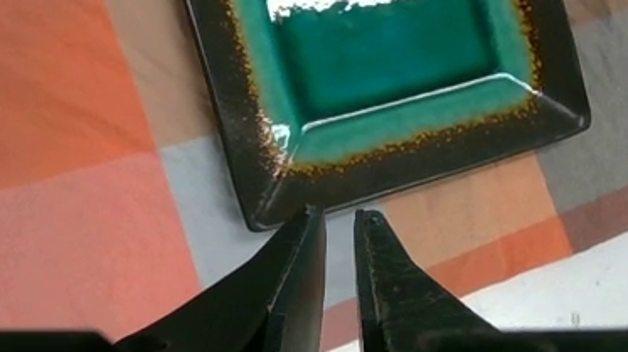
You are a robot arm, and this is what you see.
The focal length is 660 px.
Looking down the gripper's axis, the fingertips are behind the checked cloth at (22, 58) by 14 centimeters.
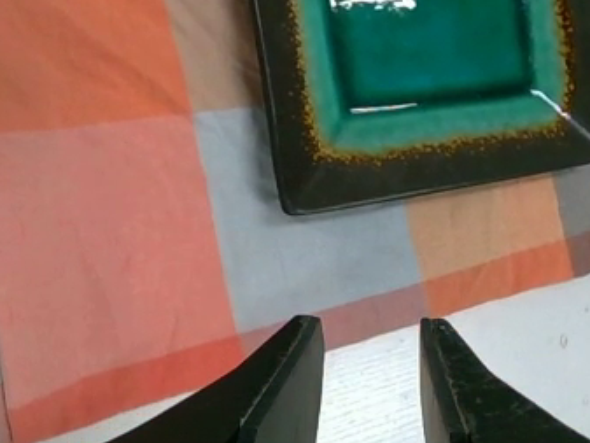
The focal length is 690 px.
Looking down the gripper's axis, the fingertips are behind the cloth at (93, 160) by 13 centimeters.
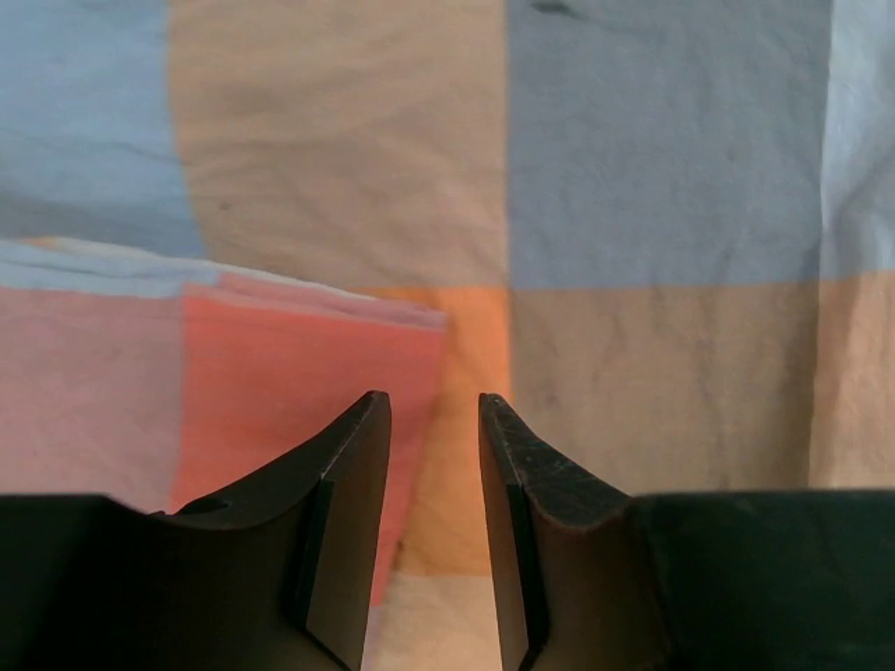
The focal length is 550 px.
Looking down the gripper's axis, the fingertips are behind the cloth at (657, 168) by 8 centimeters.
